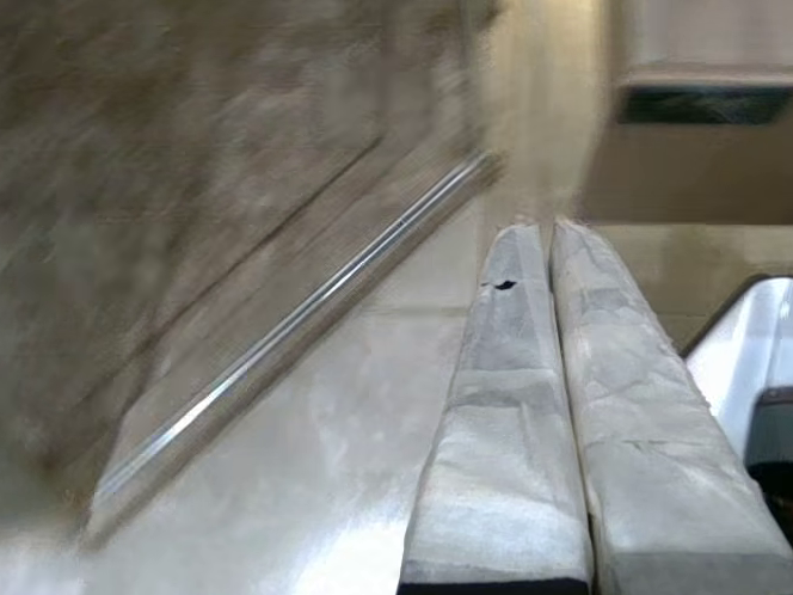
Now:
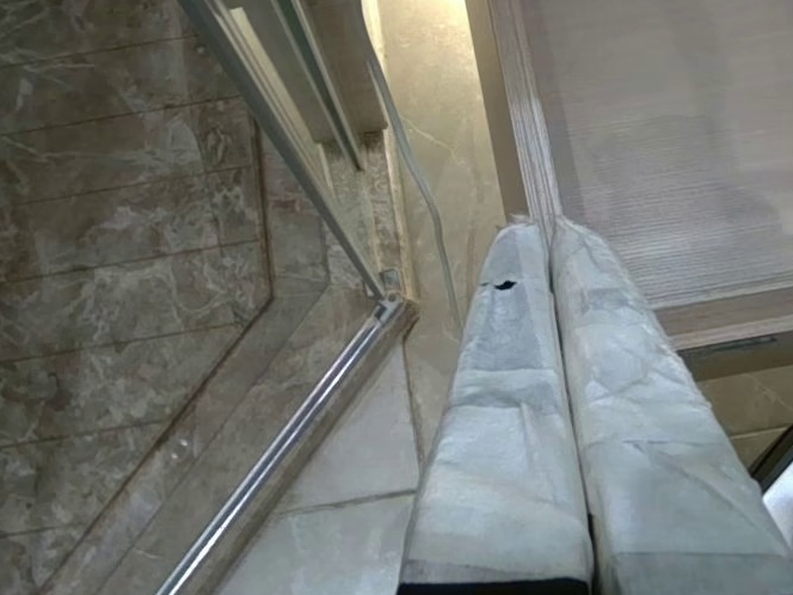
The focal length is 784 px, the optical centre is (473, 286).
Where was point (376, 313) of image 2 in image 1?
[467, 160]
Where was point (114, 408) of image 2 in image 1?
[241, 199]
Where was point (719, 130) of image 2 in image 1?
[784, 24]
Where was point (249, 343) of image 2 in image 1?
[357, 170]
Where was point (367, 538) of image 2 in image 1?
[428, 341]
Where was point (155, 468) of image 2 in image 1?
[266, 254]
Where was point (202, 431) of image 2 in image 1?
[307, 232]
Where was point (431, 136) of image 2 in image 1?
[534, 33]
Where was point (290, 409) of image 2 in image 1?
[384, 226]
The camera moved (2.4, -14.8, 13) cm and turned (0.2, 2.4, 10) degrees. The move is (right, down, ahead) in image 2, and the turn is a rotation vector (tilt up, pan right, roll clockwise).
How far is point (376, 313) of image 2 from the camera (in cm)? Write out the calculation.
In image 1: (467, 160)
Lens distortion: small
With the camera's turn undone = (467, 160) rotated by (-0.2, -2.4, -10) degrees = (413, 168)
Shift in y = 168 - 313 = -145 px
Pixels from centre = 168 - 286 = -118 px
Depth = (focal length * move down - pixels from centre * move ahead) / shift = (784 * (-14.8) - (-118) * 13) / (-145) = (-11603.2 - (-1534)) / (-145) = -10069.2 / (-145) = 69.4 cm
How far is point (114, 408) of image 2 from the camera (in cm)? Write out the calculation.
In image 1: (241, 199)
Lens distortion: small
With the camera's turn undone = (241, 199) rotated by (-0.2, -2.4, -10) degrees = (193, 246)
Shift in y = 246 - 408 = -162 px
Pixels from centre = 246 - 286 = -40 px
Depth = (focal length * move down - pixels from centre * move ahead) / shift = (784 * (-14.8) - (-40) * 13) / (-162) = (-11603.2 - (-520)) / (-162) = -11083.2 / (-162) = 68.4 cm
